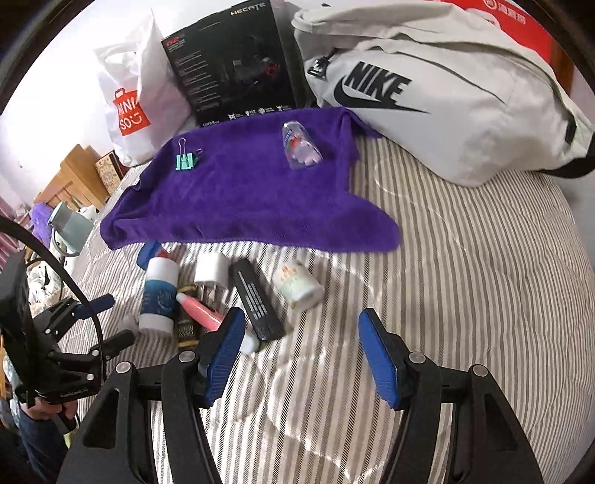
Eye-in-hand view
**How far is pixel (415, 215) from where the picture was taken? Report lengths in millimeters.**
It's roughly 204 millimetres from the lens.

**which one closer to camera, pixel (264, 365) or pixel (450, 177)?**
Should be pixel (264, 365).

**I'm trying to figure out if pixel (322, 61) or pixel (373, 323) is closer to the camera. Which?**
It's pixel (373, 323).

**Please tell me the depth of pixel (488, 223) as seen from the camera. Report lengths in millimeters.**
Maybe 182 millimetres.

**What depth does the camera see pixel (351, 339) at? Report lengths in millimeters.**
It's about 160 millimetres away.

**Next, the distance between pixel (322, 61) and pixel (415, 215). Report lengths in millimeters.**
~263 millimetres

